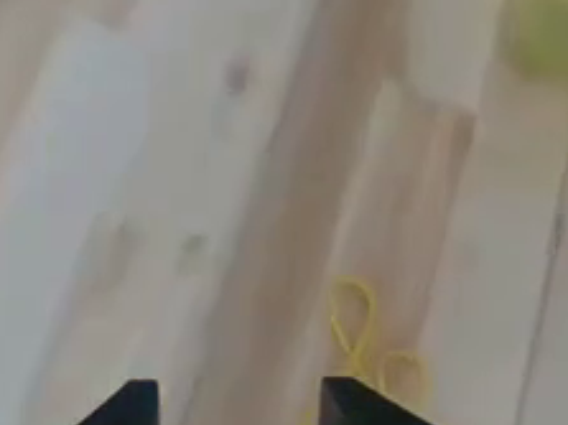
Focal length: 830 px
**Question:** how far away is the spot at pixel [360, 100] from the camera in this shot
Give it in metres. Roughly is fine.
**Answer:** It's about 0.36 metres away.

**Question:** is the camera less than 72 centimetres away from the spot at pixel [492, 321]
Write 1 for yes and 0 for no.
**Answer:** 1

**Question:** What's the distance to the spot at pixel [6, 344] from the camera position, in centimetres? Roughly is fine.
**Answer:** Maybe 28 centimetres.

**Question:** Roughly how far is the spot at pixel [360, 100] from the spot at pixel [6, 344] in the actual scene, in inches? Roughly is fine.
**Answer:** ~7 inches

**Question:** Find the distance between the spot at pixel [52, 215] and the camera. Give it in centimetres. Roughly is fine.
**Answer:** 30 centimetres from the camera.

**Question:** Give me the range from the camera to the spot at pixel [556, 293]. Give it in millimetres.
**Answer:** 352 millimetres.

